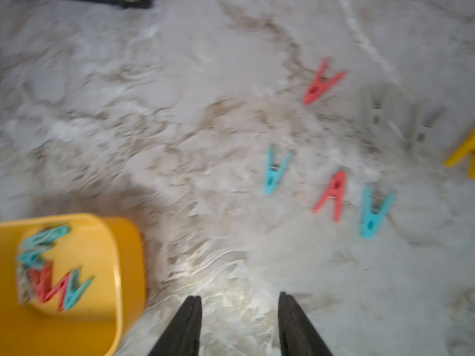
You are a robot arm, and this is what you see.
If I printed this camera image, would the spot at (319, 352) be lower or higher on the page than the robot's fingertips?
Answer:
lower
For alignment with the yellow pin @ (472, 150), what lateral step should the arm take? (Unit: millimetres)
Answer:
252 millimetres right
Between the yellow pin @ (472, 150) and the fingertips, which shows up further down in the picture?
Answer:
the fingertips
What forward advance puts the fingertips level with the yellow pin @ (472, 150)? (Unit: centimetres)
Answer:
16.4 centimetres
